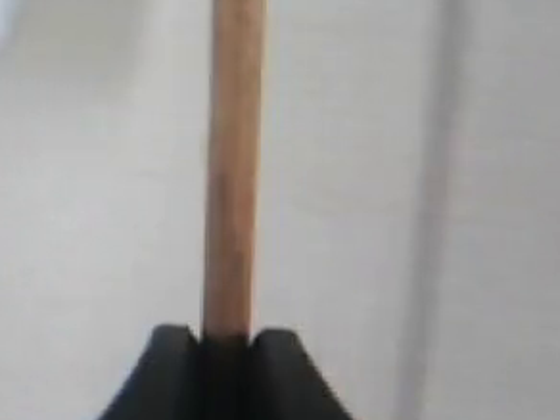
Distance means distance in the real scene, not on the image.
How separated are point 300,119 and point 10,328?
0.096 meters

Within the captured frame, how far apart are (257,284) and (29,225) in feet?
0.205

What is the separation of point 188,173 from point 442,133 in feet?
0.211

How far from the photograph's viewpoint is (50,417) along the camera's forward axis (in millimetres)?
255

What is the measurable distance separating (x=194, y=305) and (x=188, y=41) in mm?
69

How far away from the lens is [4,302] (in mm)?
251

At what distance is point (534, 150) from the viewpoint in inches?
9.33

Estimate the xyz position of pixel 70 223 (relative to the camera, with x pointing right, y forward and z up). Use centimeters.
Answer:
(-5.5, 24.6, -0.4)

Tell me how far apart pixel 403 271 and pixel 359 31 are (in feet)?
0.201

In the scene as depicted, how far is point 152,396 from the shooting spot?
9.6cm

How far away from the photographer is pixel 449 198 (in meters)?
0.240

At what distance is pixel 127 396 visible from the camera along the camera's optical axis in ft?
0.316

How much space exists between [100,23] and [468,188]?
101 millimetres

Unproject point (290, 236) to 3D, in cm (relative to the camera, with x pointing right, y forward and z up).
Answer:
(0.3, 24.4, -0.7)

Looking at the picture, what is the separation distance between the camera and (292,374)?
0.338ft

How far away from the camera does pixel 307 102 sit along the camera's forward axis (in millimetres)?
238

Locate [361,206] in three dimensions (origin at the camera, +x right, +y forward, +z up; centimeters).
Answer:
(2.0, 24.1, 0.1)

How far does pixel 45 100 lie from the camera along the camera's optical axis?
24.1 cm
